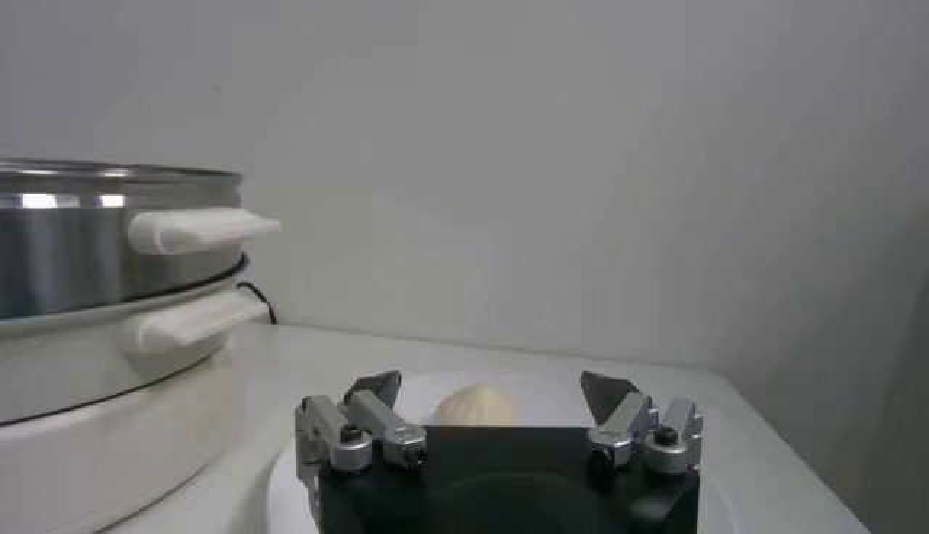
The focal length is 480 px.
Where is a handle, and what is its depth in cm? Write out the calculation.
Location: (172, 232)
Edge pixels: (128, 235), (279, 226)
Size in pixels = sqrt((279 - 128)^2 + (235 - 226)^2) = 151 px
Actual size ≈ 9.1 cm
Depth = focal length * actual size / size in pixels = 480 * 9.1 / 151 = 28.9 cm
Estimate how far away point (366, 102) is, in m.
0.620
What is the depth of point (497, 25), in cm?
56.5
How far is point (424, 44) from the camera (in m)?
0.587
